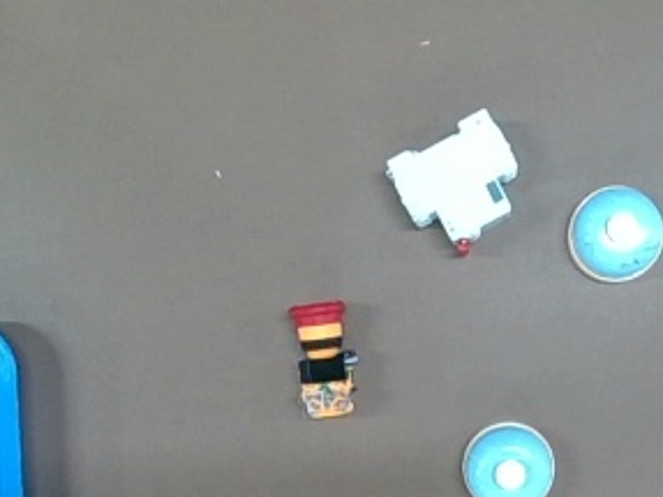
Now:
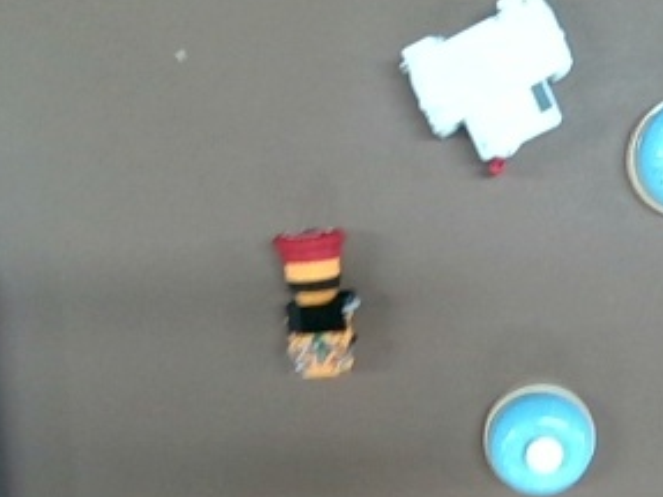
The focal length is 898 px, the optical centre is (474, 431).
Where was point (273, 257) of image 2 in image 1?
[289, 325]
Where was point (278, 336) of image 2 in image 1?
[293, 387]
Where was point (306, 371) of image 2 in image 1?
[315, 412]
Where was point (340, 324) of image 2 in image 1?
[342, 375]
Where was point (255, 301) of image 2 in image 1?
[274, 361]
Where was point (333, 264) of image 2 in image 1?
[336, 327]
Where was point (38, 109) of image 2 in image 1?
[107, 218]
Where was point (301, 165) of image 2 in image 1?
[311, 253]
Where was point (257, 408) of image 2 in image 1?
[276, 449]
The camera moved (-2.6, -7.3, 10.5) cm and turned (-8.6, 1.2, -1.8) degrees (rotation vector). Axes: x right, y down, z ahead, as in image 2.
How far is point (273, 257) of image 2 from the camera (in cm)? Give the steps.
Match in image 1: (289, 325)
Lens distortion: small
Corrected for the turn = (289, 325) rotated by (8.6, -1.2, 1.8) degrees = (269, 178)
Shift in y = 178 - 257 = -79 px
Pixels from centre = 178 - 431 = -253 px
Depth = (focal length · move down - pixels from centre · move ahead) / shift = (898 · (-7.3) - (-253) · 10.5) / (-79) = (-6555.4 - (-2656.5)) / (-79) = -3898.9 / (-79) = 49.4 cm
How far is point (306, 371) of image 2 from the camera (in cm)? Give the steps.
Match in image 1: (315, 412)
Lens distortion: small
Corrected for the turn = (315, 412) rotated by (8.6, -1.2, 1.8) degrees = (296, 270)
Shift in y = 270 - 371 = -101 px
Pixels from centre = 270 - 431 = -161 px
Depth = (focal length · move down - pixels from centre · move ahead) / shift = (898 · (-7.3) - (-161) · 10.5) / (-101) = (-6555.4 - (-1690.5)) / (-101) = -4864.9 / (-101) = 48.2 cm
